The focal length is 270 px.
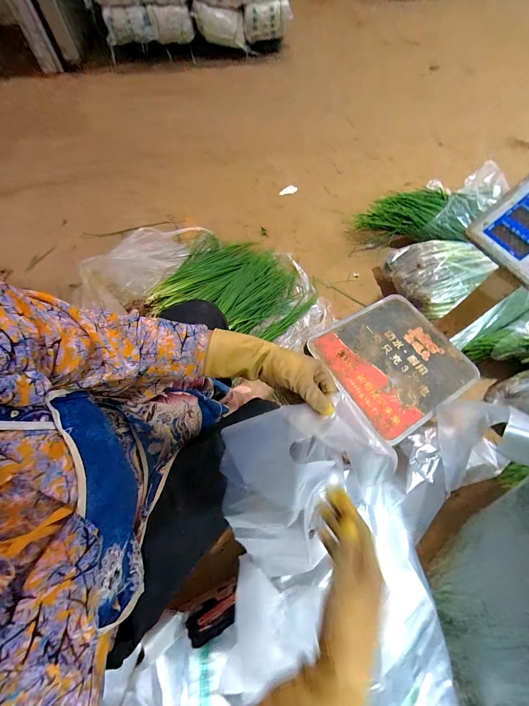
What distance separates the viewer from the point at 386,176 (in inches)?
52.20

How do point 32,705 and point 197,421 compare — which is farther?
point 197,421

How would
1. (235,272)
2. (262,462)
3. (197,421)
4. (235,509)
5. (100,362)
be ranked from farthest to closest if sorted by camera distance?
(235,272) → (197,421) → (235,509) → (262,462) → (100,362)

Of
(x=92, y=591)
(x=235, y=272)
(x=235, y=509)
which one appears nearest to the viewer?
(x=92, y=591)

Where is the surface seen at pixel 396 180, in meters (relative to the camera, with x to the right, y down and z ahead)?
(0.644, -0.838, 1.336)

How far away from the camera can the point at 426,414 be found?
59.7 centimetres

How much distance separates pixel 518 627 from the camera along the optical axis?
0.396m

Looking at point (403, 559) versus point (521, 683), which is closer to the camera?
point (521, 683)

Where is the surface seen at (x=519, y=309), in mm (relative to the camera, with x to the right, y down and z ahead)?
(809, -137, 870)

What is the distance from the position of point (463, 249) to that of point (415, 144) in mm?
924

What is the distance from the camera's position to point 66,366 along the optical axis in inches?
9.83

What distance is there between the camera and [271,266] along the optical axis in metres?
1.060

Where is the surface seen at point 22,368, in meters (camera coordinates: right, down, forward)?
(-0.174, 0.011, 0.198)

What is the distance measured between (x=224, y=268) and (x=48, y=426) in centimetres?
91.8

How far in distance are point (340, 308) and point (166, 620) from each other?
96.2 cm

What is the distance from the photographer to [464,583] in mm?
498

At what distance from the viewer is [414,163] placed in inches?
54.08

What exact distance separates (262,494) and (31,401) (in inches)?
10.32

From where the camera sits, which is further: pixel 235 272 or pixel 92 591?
pixel 235 272

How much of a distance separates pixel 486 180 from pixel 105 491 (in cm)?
136.4

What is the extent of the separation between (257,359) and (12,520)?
26.0cm

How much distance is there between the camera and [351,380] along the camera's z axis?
619 millimetres

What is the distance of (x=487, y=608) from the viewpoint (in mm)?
446
